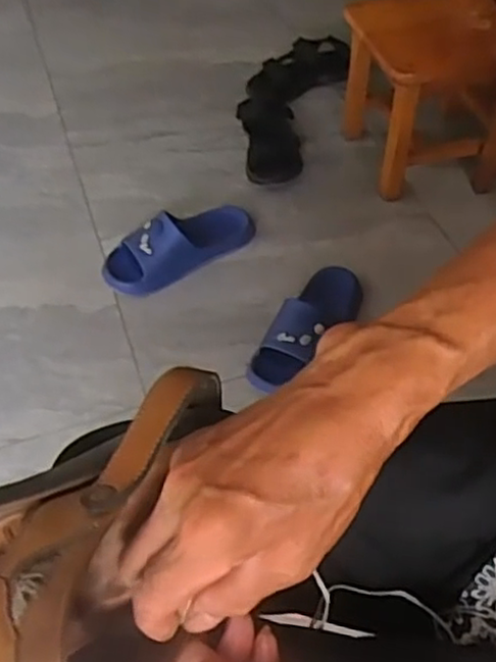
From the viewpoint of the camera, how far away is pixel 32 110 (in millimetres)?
1637

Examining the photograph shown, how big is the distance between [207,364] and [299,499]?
830 millimetres

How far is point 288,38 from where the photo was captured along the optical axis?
1.744 m

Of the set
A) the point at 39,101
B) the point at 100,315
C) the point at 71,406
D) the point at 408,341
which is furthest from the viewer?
the point at 39,101

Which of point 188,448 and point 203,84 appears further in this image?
point 203,84

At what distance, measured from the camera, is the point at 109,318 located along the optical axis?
1187mm

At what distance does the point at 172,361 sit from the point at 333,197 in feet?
1.559

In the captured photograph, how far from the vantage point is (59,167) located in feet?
4.779

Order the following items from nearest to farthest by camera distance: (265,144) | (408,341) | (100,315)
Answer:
(408,341) → (100,315) → (265,144)

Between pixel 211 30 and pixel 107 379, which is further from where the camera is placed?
pixel 211 30

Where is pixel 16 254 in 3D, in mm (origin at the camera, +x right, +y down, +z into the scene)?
(-420, -138, 1284)

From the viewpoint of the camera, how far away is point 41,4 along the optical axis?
186.6 cm

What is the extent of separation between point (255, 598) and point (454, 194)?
1163mm

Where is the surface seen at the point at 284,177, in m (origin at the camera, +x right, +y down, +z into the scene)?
(0.072, -0.298, 1.372)

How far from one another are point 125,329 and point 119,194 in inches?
13.91

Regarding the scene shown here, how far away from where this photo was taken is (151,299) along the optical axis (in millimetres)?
1191

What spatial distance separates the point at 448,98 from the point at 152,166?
0.608 metres

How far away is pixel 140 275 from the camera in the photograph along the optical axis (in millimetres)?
1196

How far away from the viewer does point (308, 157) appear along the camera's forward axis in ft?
4.654

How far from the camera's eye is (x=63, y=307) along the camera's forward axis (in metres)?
1.212

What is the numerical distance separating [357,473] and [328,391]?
39 mm

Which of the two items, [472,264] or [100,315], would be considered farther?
[100,315]

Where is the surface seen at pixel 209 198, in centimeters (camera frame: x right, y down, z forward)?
(-7.3, -25.5, 135.8)
